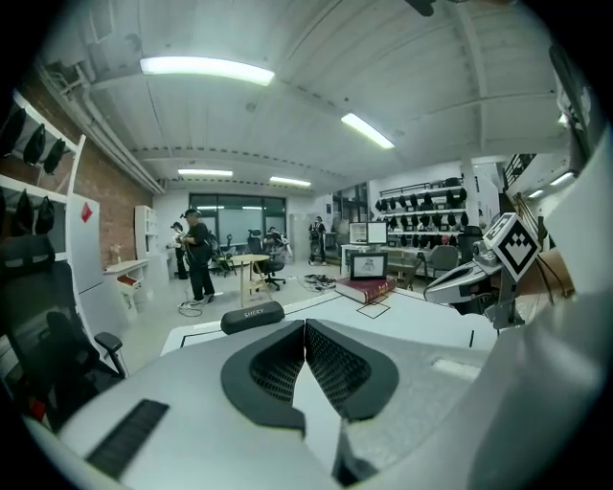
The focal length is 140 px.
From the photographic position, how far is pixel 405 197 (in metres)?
2.68

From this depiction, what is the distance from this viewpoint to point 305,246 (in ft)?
18.23

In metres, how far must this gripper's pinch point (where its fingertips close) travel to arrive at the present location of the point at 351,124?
2.37

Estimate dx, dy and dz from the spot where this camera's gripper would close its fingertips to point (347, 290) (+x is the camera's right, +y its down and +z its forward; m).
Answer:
(0.148, 0.113, 0.409)

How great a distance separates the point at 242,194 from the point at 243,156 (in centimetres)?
206.4

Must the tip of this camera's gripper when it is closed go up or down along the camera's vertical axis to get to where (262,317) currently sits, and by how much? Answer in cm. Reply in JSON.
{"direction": "down", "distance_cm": 12.3}

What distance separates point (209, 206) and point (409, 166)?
19.947ft

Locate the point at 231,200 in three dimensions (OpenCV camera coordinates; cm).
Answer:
(-252.9, -156.0, 448.6)

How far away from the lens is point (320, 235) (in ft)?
14.75

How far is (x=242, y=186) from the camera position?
4.60 meters

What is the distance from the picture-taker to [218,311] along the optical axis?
6.006ft

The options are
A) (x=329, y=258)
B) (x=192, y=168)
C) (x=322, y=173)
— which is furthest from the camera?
(x=329, y=258)

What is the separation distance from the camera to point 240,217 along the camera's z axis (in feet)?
15.45

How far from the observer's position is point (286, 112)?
173.4 centimetres

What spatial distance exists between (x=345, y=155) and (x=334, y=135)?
0.86m

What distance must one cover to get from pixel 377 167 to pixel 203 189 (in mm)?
5313

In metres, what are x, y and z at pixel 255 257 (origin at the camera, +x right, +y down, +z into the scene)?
(-0.810, 0.190, 2.246)

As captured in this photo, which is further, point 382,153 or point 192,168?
point 382,153

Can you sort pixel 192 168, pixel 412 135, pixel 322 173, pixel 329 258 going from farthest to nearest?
pixel 329 258, pixel 322 173, pixel 192 168, pixel 412 135

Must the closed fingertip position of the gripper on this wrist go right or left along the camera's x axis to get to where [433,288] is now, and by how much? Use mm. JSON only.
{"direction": "right", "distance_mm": 204}

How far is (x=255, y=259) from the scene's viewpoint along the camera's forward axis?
2.03 m

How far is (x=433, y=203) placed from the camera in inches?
91.63

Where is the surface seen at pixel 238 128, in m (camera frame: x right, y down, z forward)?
(-1.177, -2.052, 1.970)

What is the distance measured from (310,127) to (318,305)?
2.83 metres

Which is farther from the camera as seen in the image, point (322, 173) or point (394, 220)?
point (322, 173)

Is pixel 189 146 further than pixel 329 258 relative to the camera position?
No

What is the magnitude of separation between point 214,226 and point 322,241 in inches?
139.89
